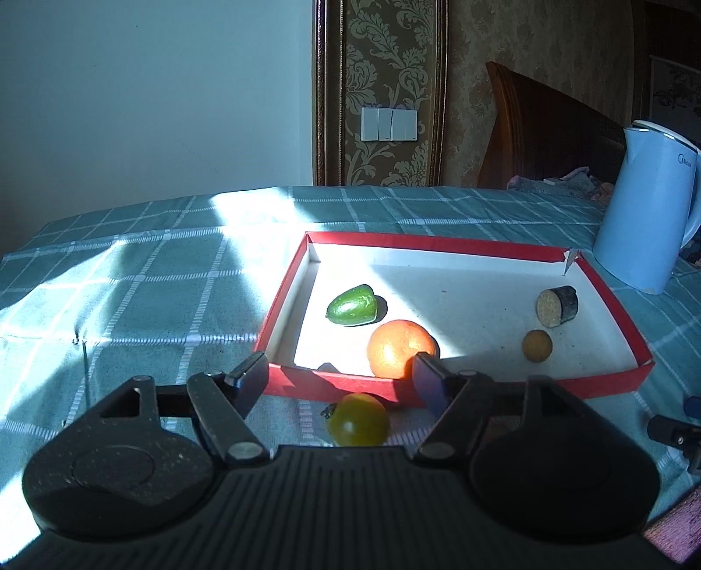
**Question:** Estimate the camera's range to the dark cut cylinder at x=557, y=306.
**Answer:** 0.241 m.

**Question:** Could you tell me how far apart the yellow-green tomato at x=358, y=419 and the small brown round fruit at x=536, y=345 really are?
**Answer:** 0.154 m.

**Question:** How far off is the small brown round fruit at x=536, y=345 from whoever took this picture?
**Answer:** 0.215 m.

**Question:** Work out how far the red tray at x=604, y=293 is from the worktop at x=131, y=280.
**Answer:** 0.513 m.

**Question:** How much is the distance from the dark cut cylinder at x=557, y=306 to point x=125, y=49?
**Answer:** 0.916 m.

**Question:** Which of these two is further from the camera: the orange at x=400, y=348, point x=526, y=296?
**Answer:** Point x=526, y=296.

